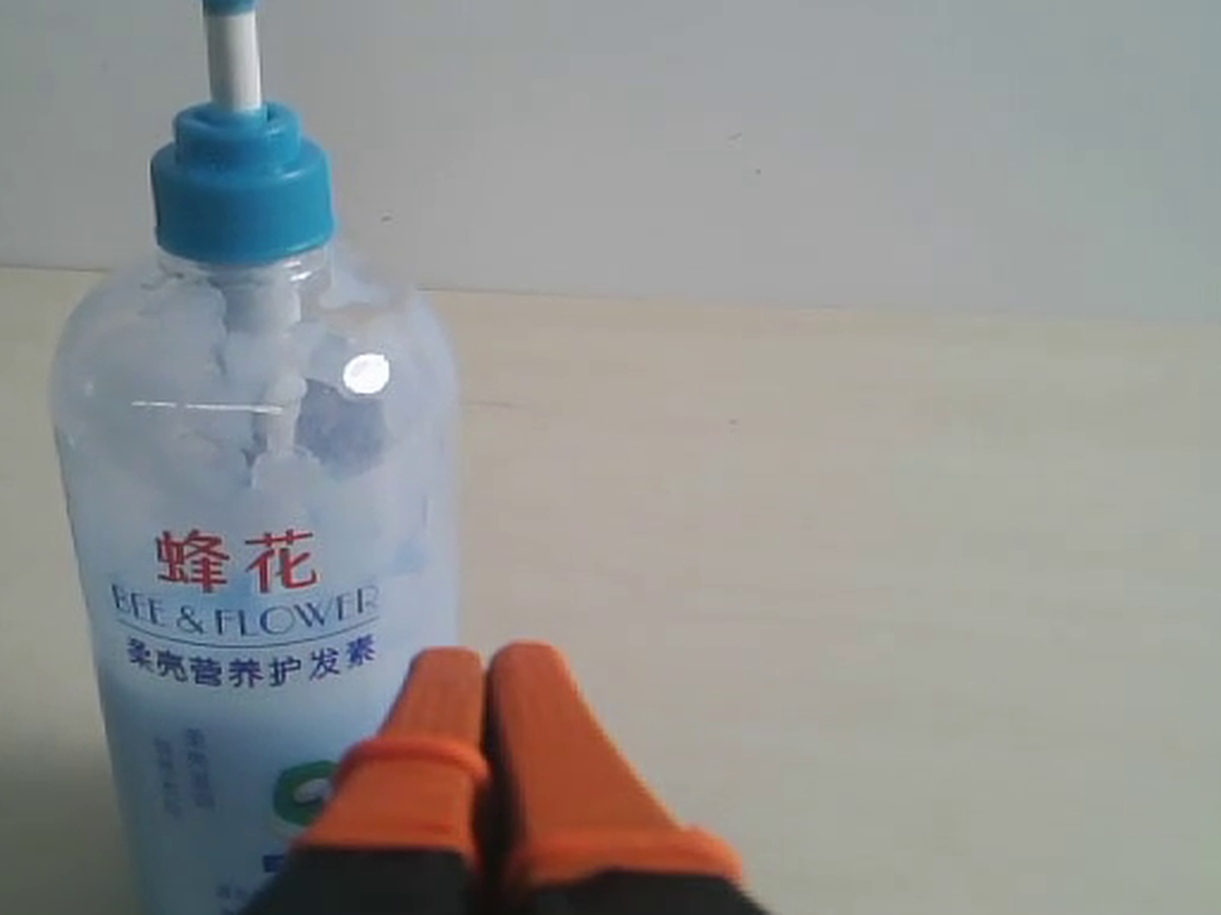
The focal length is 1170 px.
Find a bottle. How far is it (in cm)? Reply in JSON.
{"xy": [253, 389], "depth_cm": 22.8}
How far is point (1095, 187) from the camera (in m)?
0.63
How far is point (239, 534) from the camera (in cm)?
23.0
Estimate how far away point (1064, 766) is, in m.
0.38
